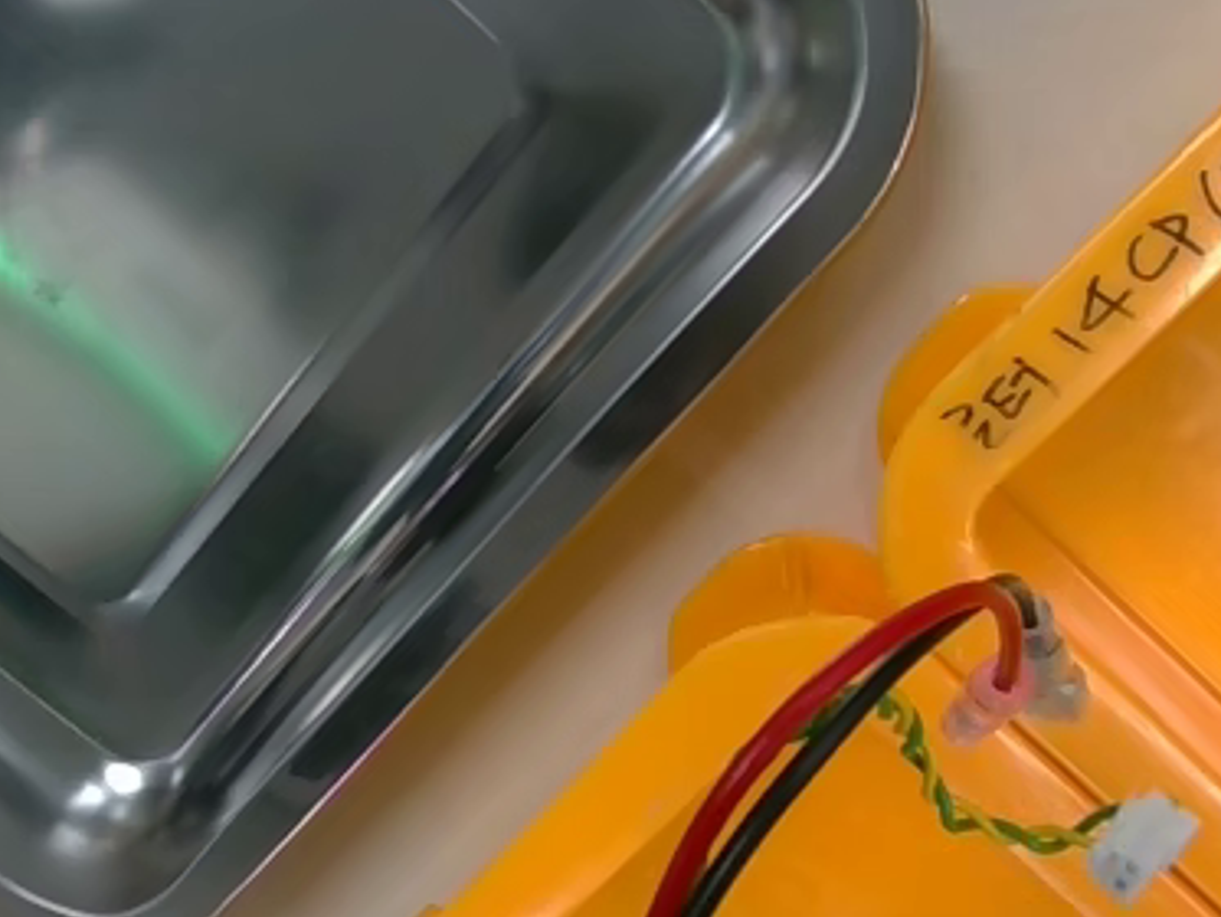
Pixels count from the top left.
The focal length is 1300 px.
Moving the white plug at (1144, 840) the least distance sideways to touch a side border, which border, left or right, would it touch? right
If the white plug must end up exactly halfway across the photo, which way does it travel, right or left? left
